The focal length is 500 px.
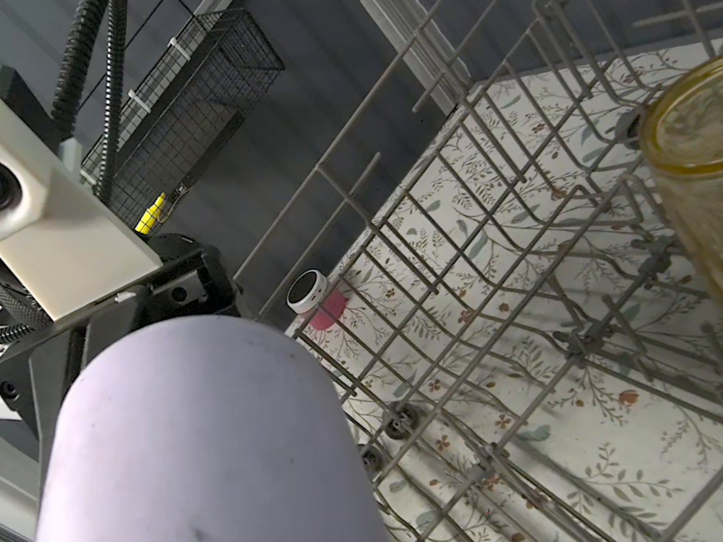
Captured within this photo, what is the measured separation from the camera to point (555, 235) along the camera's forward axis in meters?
0.560

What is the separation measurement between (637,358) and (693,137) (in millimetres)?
194

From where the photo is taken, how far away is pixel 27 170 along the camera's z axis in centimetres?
13.1

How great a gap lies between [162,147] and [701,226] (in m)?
0.580

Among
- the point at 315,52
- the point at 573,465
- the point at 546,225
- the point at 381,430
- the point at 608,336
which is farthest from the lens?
the point at 315,52

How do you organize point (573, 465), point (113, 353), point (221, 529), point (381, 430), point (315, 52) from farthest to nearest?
point (315, 52)
point (381, 430)
point (573, 465)
point (113, 353)
point (221, 529)

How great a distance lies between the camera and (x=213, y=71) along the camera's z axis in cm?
70.8

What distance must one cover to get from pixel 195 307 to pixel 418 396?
378 millimetres

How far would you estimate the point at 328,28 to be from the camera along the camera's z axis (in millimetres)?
817

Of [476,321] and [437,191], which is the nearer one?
[476,321]

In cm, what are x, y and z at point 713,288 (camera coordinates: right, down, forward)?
(18.0, 1.2, 33.3)

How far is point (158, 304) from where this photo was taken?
16.7 cm

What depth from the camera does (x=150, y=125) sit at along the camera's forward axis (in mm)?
678

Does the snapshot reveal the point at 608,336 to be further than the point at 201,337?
Yes

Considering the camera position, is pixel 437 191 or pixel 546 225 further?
pixel 437 191

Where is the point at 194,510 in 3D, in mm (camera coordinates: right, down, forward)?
(-25, 34, 68)

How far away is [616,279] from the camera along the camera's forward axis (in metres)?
0.484

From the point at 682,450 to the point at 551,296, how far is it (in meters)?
0.149

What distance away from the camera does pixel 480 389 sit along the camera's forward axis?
0.472 m

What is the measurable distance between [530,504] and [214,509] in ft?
1.249

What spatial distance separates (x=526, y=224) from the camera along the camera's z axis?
59.7 centimetres

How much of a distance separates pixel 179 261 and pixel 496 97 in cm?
69.8

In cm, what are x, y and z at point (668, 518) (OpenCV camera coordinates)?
(17.5, 14.2, 35.2)
